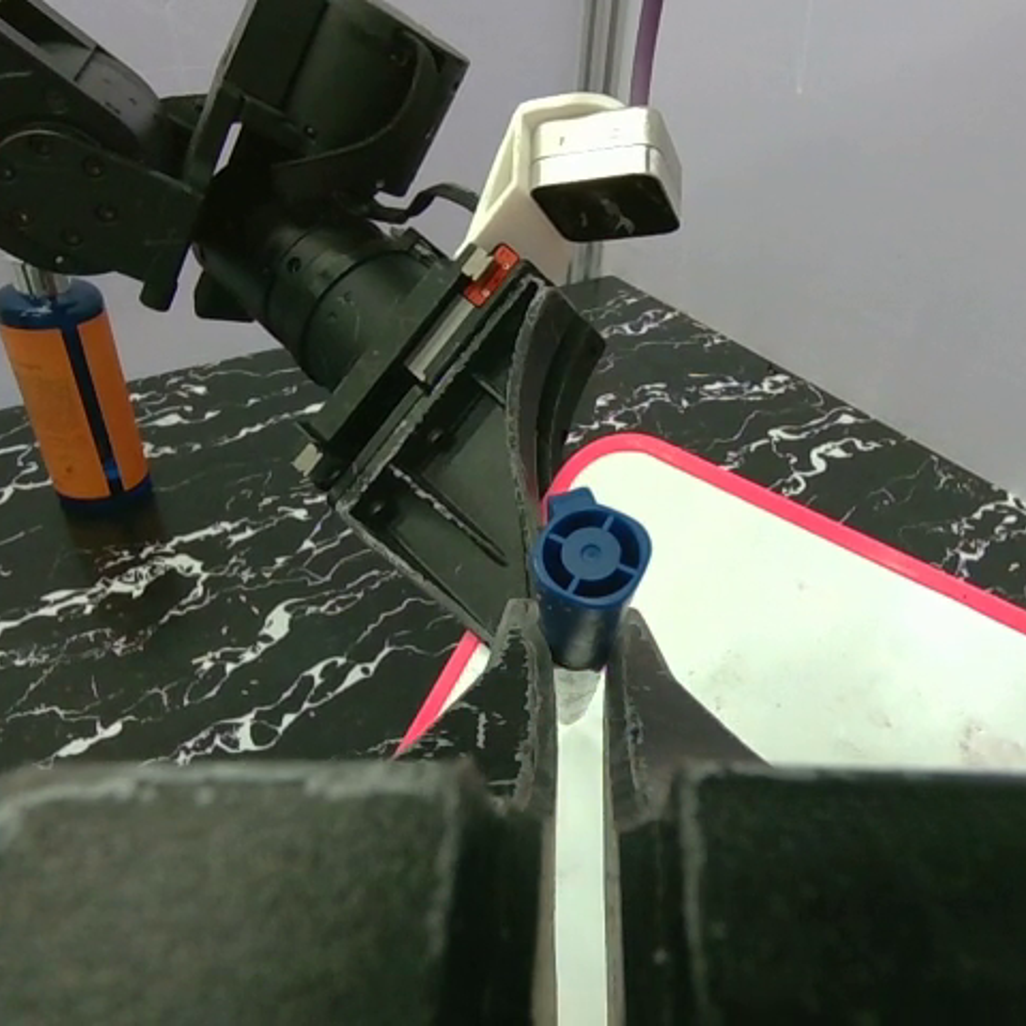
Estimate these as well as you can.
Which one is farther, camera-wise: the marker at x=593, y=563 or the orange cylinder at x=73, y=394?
The orange cylinder lies farther out.

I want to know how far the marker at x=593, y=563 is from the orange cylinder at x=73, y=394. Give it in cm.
They're about 50.6 centimeters apart.

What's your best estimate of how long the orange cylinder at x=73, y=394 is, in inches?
I'd guess 5.4 inches.

